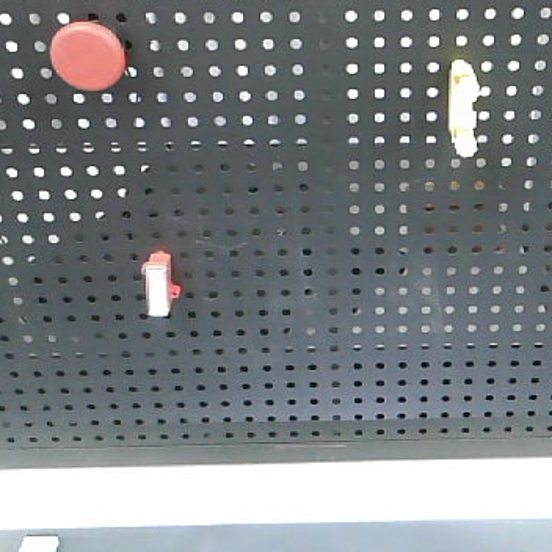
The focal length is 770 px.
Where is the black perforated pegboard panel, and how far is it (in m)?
(217, 134), 0.462 m
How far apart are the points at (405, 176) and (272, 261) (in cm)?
10.5
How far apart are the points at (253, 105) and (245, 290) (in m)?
0.132
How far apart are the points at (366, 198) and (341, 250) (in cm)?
4.0
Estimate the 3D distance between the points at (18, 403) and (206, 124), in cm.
26.7
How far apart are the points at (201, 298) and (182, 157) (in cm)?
10.5
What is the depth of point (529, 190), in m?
0.486
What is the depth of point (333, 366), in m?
0.544
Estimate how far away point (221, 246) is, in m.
0.498
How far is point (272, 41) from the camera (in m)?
0.438
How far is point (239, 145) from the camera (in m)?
0.467
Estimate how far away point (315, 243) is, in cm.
50.1
